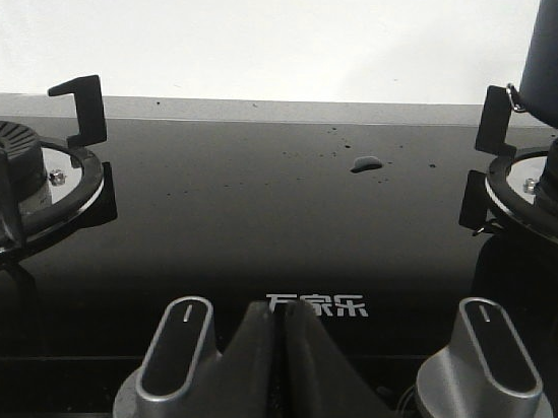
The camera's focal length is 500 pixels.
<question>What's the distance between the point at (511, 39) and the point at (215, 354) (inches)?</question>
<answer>19.9 inches</answer>
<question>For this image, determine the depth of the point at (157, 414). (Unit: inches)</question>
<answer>5.4 inches</answer>
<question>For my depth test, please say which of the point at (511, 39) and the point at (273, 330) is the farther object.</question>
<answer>The point at (511, 39)</answer>
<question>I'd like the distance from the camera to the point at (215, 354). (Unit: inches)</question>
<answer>6.4 inches</answer>
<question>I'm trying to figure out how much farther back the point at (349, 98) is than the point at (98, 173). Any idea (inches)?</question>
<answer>8.6 inches</answer>
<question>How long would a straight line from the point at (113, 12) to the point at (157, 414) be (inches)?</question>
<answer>18.3 inches</answer>
